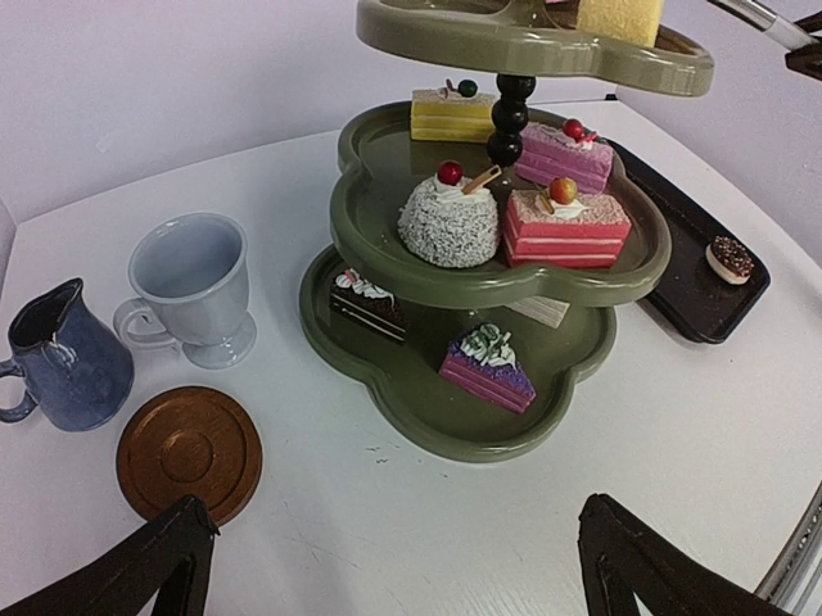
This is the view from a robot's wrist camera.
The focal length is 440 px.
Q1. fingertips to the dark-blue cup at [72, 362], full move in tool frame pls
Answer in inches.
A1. 9 inches left; 2 inches down; 6 inches forward

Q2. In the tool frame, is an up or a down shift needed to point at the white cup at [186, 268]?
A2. down

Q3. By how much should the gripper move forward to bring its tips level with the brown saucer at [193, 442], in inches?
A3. approximately 6 inches

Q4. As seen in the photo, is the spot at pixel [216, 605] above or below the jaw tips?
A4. below

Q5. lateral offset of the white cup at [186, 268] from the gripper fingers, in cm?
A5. 16 centimeters left

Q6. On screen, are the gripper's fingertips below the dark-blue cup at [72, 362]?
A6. yes

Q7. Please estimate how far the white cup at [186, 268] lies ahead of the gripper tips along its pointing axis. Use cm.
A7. approximately 23 centimeters

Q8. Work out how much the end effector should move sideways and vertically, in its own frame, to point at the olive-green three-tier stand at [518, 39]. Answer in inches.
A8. 2 inches right; 5 inches up

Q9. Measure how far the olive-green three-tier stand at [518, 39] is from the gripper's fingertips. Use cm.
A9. approximately 16 centimeters

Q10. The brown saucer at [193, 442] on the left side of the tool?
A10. yes

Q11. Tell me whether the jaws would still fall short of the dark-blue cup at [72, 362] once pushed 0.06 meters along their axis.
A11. yes

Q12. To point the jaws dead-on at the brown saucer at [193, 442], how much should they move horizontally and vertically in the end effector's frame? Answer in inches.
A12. 6 inches left; 5 inches down

